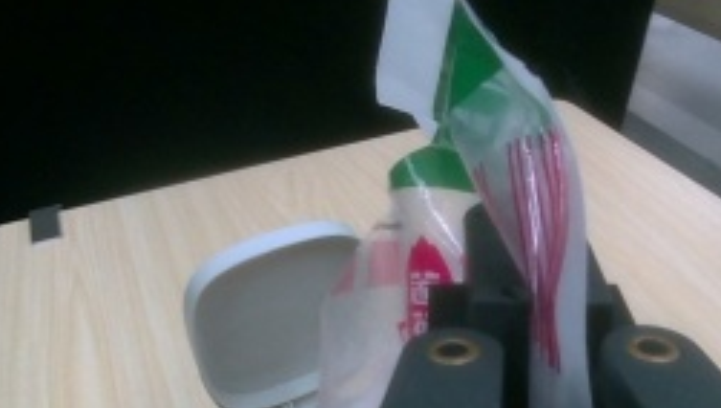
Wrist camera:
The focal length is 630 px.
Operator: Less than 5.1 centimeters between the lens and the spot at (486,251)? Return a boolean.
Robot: false
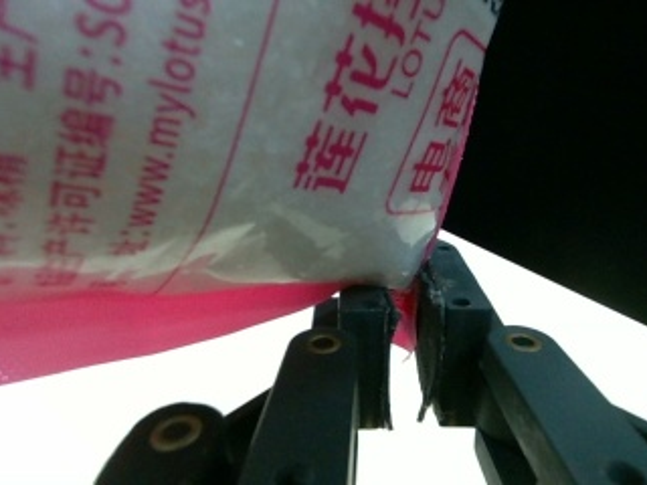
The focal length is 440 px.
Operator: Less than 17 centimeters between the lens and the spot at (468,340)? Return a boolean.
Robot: true
